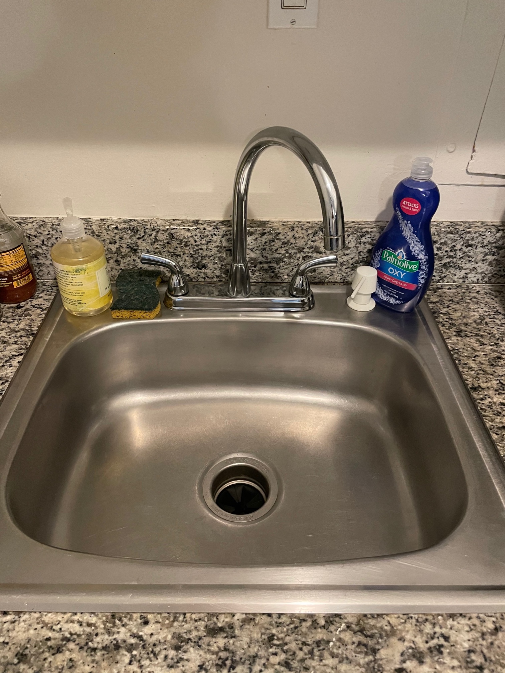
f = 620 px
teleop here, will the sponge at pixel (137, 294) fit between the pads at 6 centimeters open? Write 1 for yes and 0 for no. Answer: 0
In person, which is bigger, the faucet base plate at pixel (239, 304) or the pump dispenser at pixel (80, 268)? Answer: faucet base plate
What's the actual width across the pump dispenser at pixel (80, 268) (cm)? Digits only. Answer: 8.2
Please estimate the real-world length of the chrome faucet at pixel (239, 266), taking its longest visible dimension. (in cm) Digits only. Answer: 30.4
